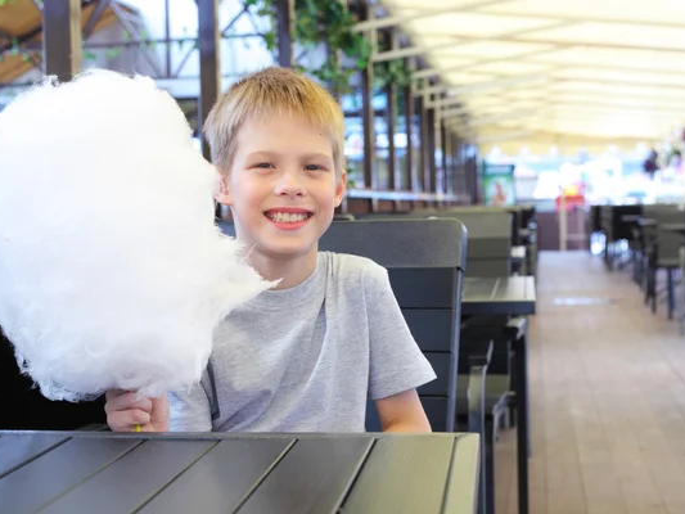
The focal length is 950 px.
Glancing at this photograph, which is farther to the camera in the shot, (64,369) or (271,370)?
(271,370)

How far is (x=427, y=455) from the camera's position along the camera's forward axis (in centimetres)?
95

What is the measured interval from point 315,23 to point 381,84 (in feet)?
10.5

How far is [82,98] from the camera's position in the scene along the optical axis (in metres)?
1.04

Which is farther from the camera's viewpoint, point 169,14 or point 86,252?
point 169,14

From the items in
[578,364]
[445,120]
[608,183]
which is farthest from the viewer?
[608,183]

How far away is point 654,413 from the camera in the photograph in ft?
15.3

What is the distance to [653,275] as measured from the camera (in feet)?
28.8

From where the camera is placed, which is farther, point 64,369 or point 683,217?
point 683,217

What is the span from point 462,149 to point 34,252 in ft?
70.4

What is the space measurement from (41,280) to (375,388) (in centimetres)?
71

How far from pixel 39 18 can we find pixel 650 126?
57.6ft

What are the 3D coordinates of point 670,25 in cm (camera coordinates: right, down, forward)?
(293, -207, 849)

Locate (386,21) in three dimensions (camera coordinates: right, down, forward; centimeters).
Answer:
(37, -198, 796)

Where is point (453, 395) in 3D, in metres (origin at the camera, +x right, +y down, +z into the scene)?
(0.25, 0.31, 2.16)

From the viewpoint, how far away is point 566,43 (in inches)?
376

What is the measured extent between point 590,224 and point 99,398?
54.7ft

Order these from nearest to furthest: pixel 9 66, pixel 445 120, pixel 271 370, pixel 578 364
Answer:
1. pixel 271 370
2. pixel 9 66
3. pixel 578 364
4. pixel 445 120

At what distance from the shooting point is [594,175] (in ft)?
77.6

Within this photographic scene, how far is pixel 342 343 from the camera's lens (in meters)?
1.50

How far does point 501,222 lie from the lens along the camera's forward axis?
4.04 meters

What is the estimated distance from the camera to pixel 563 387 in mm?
5371

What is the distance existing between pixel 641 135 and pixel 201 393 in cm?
2044
